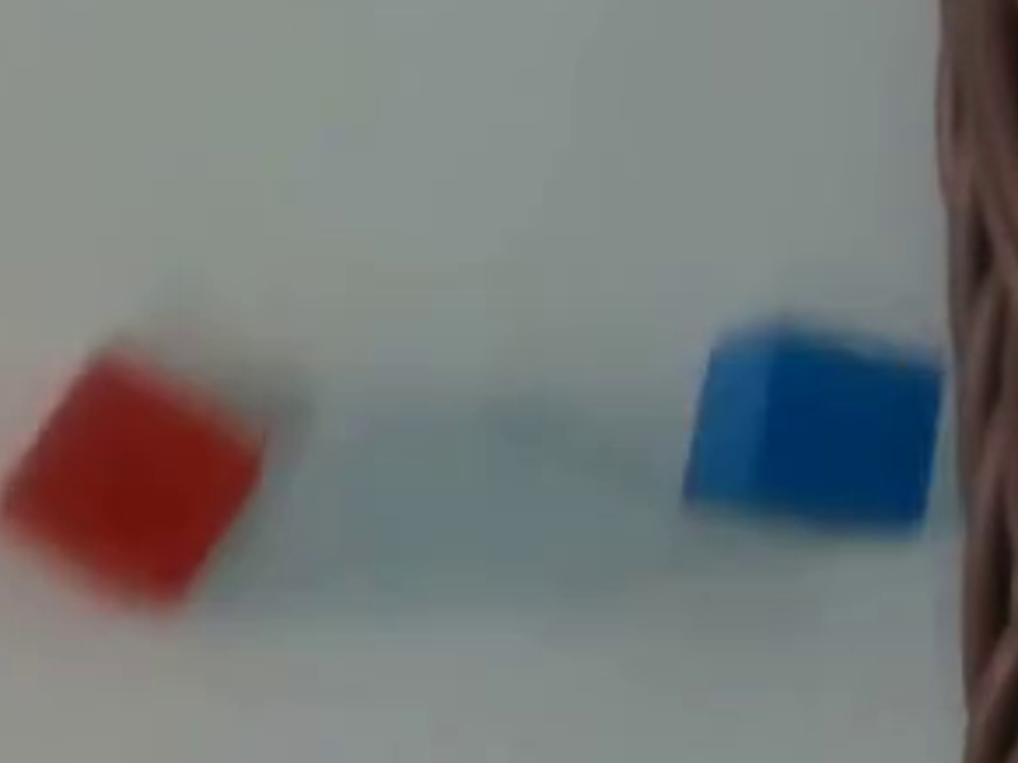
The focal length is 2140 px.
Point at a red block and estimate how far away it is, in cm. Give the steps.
Pixel: (127, 474)
Endpoints: (74, 572), (192, 390)
Span in the image = sqrt((192 - 74)^2 + (572 - 390)^2) = 217 px
Actual span ≈ 3.1 cm
Depth = focal length * actual span / span in the image = 2140 * 3.1 / 217 = 30.6 cm
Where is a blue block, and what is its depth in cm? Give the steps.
Pixel: (813, 421)
Endpoints: (699, 405), (934, 444)
Span in the image = sqrt((934 - 699)^2 + (444 - 405)^2) = 238 px
Actual span ≈ 3.6 cm
Depth = focal length * actual span / span in the image = 2140 * 3.6 / 238 = 32.4 cm
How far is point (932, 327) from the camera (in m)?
0.363
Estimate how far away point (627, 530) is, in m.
0.344
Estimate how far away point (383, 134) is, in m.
0.342
